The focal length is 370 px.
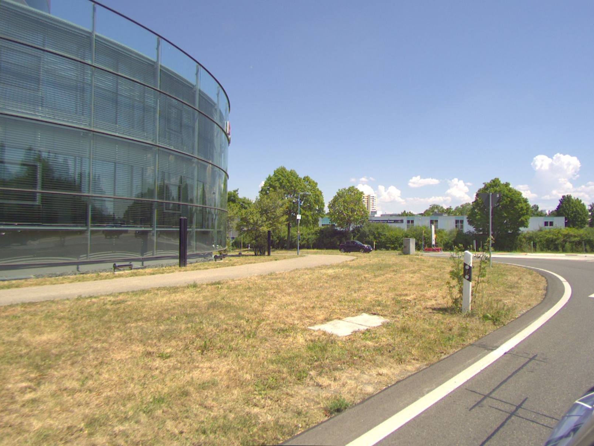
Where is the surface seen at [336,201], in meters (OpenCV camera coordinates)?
(7.91, -4.17, 72.97)

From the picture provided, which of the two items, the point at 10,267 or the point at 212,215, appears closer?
the point at 10,267

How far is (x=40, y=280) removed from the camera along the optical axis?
9892 mm

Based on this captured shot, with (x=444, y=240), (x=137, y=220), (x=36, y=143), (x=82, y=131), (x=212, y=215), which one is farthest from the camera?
(x=444, y=240)

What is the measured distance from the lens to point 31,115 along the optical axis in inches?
448

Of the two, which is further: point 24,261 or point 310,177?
point 310,177

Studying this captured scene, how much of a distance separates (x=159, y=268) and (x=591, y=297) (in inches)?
479

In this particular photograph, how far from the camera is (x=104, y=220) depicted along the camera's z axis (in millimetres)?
13360

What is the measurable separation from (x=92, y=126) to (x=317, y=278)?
9.38 metres

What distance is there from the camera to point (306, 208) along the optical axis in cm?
6127

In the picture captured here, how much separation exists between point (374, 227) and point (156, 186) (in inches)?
2317

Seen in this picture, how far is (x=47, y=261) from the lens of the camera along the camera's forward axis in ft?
37.9

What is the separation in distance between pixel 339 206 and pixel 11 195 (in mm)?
62200

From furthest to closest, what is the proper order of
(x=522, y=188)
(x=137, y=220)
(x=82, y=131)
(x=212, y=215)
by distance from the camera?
(x=522, y=188), (x=212, y=215), (x=137, y=220), (x=82, y=131)

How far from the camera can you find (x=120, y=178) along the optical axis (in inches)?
560

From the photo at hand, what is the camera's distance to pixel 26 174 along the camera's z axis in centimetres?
1146

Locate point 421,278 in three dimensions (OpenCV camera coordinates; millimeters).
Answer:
(3461, 1479, 10353)

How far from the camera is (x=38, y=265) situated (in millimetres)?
12062

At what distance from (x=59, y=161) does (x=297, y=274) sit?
10.4 metres

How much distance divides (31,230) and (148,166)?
463cm

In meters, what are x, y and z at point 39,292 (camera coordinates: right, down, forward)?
(-5.65, 1.46, 8.03)

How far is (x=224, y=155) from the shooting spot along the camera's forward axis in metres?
22.3

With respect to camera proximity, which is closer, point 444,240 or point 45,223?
point 45,223
